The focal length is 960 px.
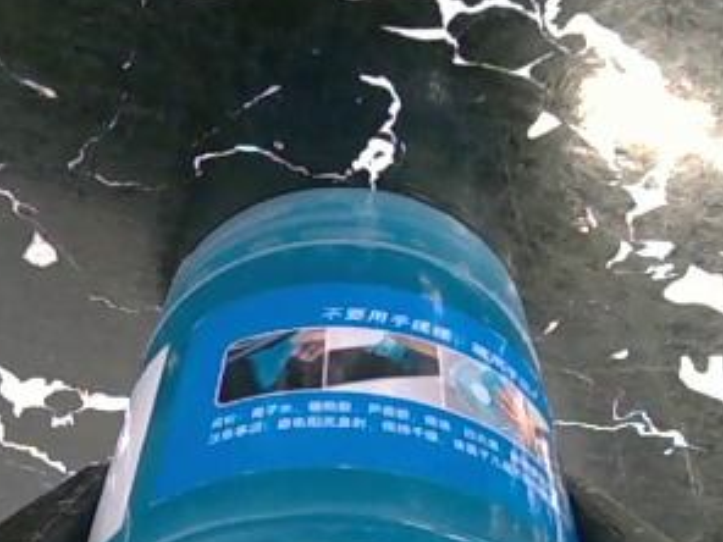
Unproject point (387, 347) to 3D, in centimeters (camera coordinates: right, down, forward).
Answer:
(0.3, 0.9, 11.3)

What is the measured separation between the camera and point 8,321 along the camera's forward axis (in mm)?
166

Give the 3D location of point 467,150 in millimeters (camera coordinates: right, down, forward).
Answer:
(16, -18, 148)

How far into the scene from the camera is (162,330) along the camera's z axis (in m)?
0.136

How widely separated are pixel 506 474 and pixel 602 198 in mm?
63

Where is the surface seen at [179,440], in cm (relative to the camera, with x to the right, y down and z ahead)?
(-2.0, 1.9, 10.5)

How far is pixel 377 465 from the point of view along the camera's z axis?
0.096 meters

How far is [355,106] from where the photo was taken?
0.145 metres

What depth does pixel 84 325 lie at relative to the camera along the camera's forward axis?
16.6cm

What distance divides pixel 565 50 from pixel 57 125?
7.6cm

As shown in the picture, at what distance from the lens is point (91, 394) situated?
0.174 meters

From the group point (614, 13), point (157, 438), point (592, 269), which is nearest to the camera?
point (157, 438)

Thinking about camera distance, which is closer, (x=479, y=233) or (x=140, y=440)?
(x=140, y=440)

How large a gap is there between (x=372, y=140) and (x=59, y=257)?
5.6cm

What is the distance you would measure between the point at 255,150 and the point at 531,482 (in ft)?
0.230

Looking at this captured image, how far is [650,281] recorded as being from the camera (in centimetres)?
16.0

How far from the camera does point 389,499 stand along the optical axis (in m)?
0.093

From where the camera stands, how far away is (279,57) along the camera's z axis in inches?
5.56

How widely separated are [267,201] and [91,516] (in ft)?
0.181

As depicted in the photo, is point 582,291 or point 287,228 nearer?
point 287,228

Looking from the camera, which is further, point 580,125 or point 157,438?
point 580,125

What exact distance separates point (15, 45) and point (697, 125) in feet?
0.331

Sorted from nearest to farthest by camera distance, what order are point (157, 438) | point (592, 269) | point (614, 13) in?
1. point (157, 438)
2. point (614, 13)
3. point (592, 269)
